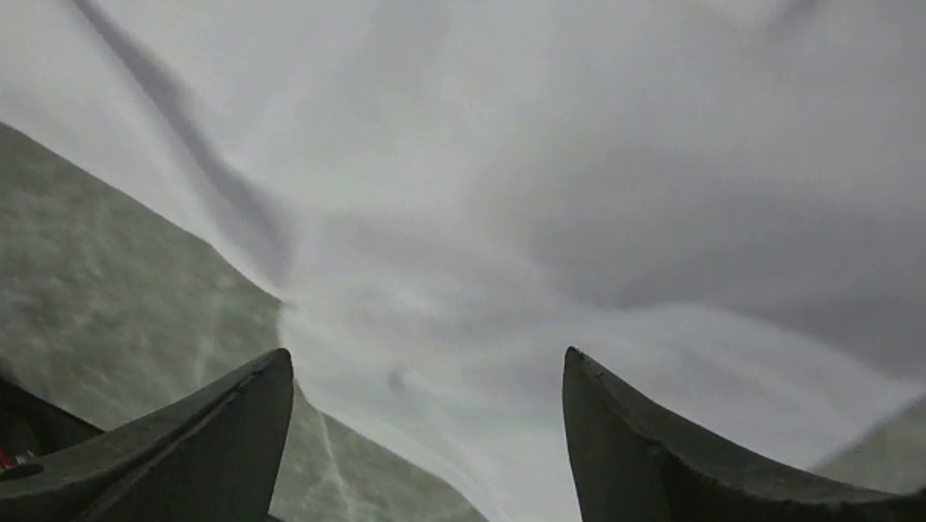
Tell me how much farther the gripper must advance to line up with the white cloth at <480, 154>.
(A) 1.4 in
(B) 4.4 in
(C) 2.5 in
Answer: (C) 2.5 in
What lateral offset separates the white cloth at <480, 154> from the gripper's fingertips? In inches, please.
Answer: Right 0.6 in
